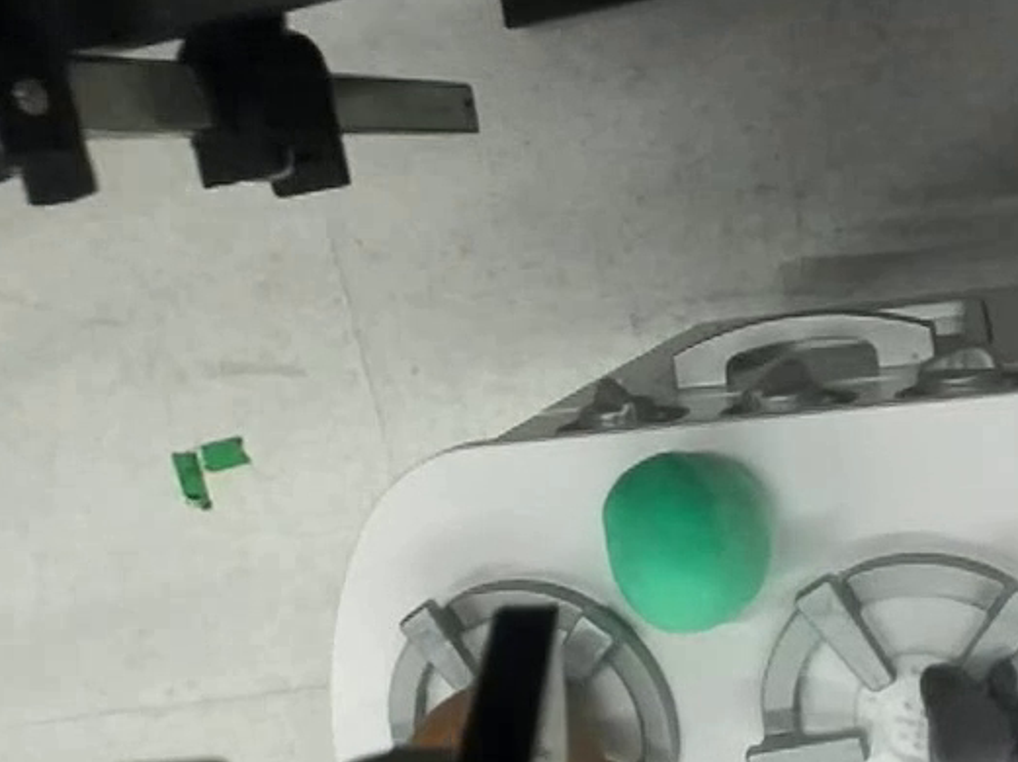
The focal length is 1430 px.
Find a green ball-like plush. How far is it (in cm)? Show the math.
Position in the image: (688, 516)
Edge pixels: (685, 454), (685, 632)
Apparent size = 632 − 454 = 178 px
Real size ≈ 7.0 cm
Depth = focal length × real size / apparent size = 1430 × 7.0 / 178 = 56.2 cm
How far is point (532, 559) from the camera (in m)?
0.630
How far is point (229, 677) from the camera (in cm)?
125.5
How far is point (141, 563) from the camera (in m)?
1.247
